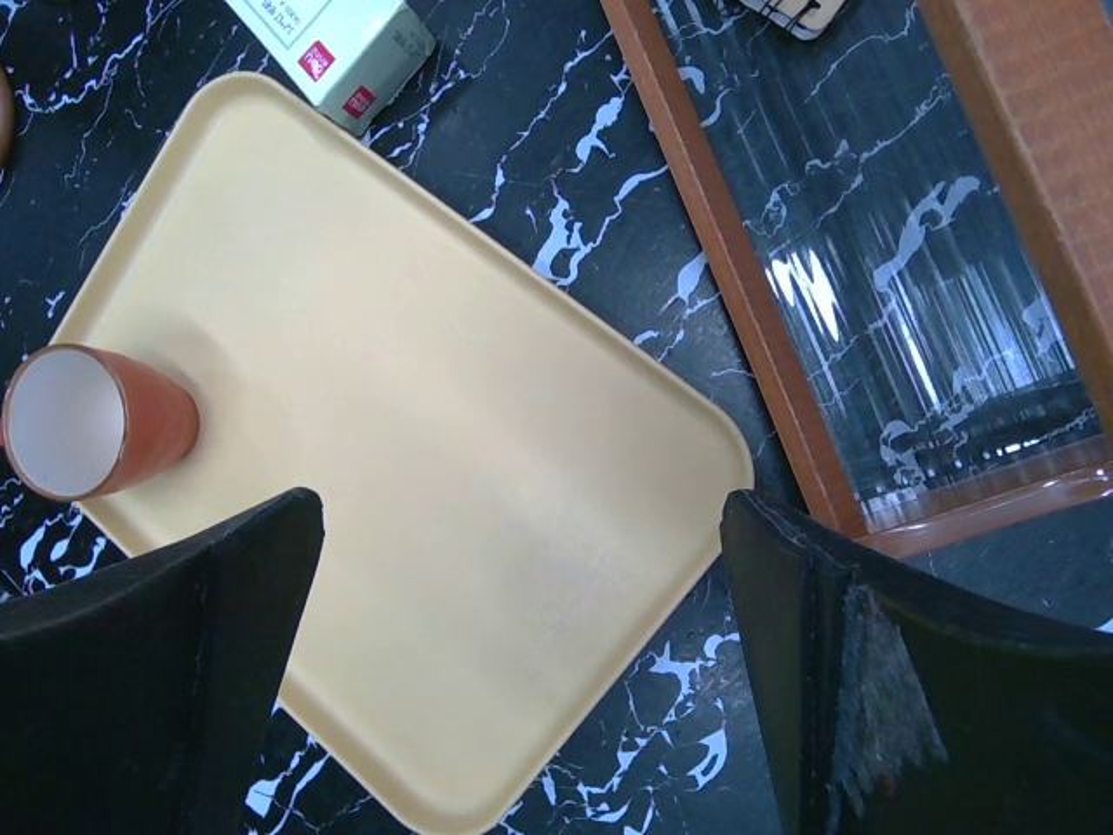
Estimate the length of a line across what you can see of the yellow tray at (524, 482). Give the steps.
Actual size ≈ 30.6 cm
Opposite edges: (103, 256), (624, 666)
Size in the image = √((624 − 103)² + (666 − 256)²) = 663 px
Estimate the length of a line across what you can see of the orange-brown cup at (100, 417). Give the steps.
Actual size ≈ 6.0 cm
Opposite edges: (84, 498), (113, 353)
Size in the image = √((113 − 84)² + (498 − 353)²) = 148 px
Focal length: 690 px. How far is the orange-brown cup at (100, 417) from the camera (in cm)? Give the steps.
Distance from the camera = focal length × actual size ÷ size in the image = 690 × 6.0 ÷ 148 = 28.0 cm
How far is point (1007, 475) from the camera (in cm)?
24.4
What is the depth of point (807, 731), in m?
0.102
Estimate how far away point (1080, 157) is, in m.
0.103
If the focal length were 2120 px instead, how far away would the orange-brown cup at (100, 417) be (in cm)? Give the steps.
Distance from the camera = focal length × actual size ÷ size in the image = 2120 × 6.0 ÷ 148 = 85.9 cm
